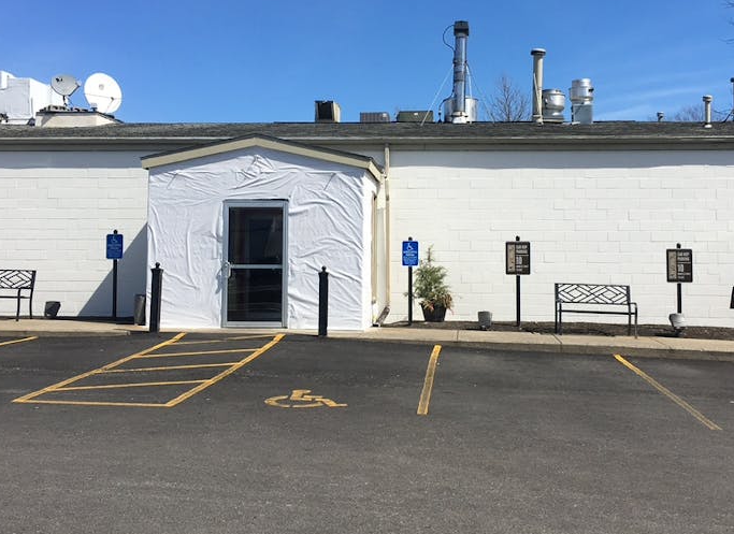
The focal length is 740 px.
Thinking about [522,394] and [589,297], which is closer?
[522,394]

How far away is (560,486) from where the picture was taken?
5.44 m

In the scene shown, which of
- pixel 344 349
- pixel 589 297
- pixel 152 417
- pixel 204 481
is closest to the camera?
pixel 204 481

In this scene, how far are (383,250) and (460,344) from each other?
357 centimetres

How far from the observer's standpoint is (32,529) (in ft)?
15.0

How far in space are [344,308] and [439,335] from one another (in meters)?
1.74

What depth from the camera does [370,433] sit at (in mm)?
6820

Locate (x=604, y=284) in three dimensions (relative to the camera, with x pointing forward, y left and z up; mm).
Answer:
(14708, -4747, -343)

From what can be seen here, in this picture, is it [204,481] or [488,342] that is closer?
[204,481]

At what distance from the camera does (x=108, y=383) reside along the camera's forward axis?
8.91 m

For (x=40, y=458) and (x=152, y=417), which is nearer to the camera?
(x=40, y=458)

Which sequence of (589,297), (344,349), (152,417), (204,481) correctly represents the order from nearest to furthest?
(204,481), (152,417), (344,349), (589,297)

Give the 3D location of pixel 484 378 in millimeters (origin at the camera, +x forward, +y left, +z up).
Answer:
(9446, -1484, -1406)

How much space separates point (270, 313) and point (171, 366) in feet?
11.8

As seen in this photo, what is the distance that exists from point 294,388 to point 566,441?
3.28 metres

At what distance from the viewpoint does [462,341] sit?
40.4 feet

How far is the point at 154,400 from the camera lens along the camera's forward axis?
8.04m

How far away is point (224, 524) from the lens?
4663mm

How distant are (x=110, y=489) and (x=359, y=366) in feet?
16.5

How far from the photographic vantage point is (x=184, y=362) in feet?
33.4

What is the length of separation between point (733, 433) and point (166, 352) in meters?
7.52

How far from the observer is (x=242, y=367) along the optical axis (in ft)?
32.1

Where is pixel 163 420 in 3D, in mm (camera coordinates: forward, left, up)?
(7192, 1896, -1431)
